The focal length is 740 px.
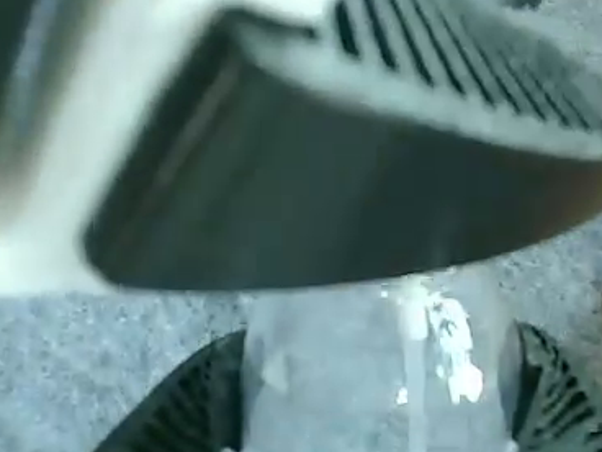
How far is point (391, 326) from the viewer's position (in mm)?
98

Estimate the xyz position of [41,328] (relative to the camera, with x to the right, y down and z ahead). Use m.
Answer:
(-0.067, 0.027, 0.205)

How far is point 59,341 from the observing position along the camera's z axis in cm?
20.3

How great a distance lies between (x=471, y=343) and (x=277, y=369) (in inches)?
1.11

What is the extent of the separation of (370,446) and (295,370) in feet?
0.049

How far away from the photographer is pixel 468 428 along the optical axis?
10.2cm

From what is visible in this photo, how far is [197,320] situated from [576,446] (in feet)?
0.439

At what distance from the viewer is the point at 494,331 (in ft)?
0.333

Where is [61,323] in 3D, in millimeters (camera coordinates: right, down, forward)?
(-62, 26, 206)

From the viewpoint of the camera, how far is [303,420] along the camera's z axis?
0.347 feet

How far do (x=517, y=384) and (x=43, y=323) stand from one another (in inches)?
5.49

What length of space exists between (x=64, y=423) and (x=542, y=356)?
12.7 cm

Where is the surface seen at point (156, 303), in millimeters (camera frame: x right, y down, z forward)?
(-39, 21, 212)

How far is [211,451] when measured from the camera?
0.096 meters

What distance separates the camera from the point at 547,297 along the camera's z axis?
0.223 m

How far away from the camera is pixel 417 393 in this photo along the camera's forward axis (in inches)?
3.92

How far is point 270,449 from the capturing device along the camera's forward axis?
0.111 meters

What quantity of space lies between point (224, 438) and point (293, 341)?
0.016 meters
